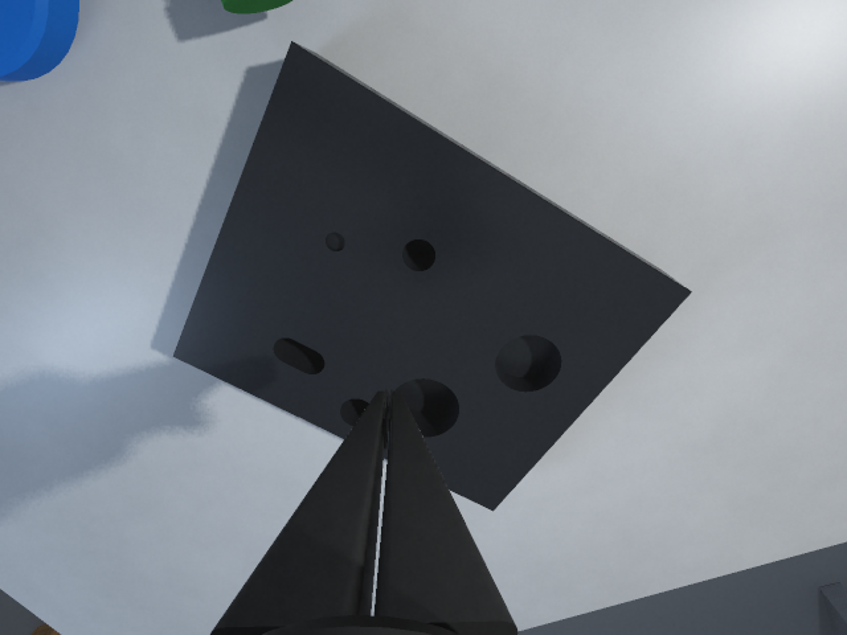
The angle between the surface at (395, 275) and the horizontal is 0 deg.
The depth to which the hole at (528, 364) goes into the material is 0.015 m.
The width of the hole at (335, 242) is 0.009 m.
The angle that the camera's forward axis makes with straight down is 24 deg.
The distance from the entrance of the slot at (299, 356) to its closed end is 0.018 m.
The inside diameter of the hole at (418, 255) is 0.016 m.
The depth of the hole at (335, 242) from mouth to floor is 0.004 m.
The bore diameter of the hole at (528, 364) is 0.034 m.
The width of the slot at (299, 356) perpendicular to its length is 0.015 m.
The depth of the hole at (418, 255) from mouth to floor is 0.023 m.
